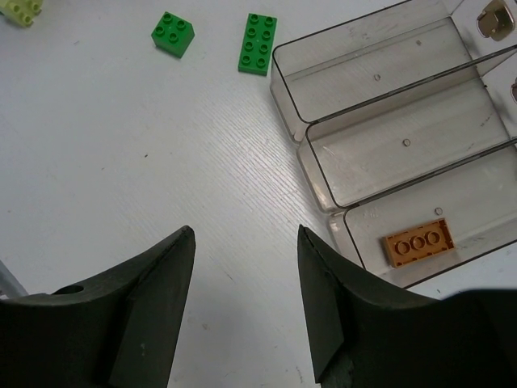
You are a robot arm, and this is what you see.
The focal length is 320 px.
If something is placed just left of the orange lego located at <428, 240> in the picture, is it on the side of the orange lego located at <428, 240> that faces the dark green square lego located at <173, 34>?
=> Yes.
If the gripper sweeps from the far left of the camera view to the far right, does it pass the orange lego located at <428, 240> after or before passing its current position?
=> After.
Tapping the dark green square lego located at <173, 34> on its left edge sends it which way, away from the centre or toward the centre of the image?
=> Toward the centre.
